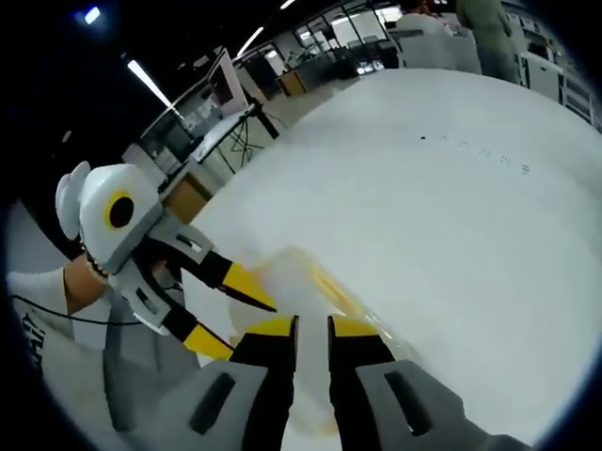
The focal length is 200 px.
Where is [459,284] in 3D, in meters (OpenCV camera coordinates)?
(0.159, 0.059, 0.161)

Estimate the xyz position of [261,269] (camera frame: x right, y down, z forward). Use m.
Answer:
(-0.076, 0.066, 0.312)

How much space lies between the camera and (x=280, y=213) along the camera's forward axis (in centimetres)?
37.4

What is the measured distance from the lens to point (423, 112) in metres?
0.361

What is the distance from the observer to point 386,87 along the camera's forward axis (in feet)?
1.794

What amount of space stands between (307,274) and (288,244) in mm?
69

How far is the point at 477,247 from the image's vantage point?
16.9 centimetres

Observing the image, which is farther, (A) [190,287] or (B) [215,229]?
(B) [215,229]

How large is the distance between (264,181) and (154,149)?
517.5 cm

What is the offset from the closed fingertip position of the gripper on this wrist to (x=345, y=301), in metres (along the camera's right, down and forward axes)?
(0.031, 0.029, 0.091)

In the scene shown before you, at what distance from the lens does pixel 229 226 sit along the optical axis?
44.3cm

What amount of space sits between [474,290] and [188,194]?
2.137 meters

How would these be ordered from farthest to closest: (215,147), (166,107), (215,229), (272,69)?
(272,69)
(166,107)
(215,147)
(215,229)

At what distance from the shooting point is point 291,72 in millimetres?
3708

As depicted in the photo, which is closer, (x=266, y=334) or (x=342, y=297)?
(x=266, y=334)

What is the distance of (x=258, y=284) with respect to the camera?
148 mm

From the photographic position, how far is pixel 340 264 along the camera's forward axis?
9.89 inches

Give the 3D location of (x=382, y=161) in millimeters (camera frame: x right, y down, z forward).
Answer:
(132, -122, 327)

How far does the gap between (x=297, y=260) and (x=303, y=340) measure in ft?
0.381

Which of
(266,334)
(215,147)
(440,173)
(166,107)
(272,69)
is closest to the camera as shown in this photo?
(266,334)

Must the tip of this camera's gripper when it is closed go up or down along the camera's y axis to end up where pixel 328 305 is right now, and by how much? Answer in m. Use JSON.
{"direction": "down", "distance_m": 0.037}

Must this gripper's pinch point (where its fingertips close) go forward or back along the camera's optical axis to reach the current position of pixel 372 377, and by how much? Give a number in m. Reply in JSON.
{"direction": "back", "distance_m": 0.074}

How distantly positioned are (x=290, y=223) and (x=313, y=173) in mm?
128

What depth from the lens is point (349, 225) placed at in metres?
0.281

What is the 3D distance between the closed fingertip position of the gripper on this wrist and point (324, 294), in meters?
0.113

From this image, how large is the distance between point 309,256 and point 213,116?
553.1 cm

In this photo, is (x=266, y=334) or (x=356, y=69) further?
(x=356, y=69)
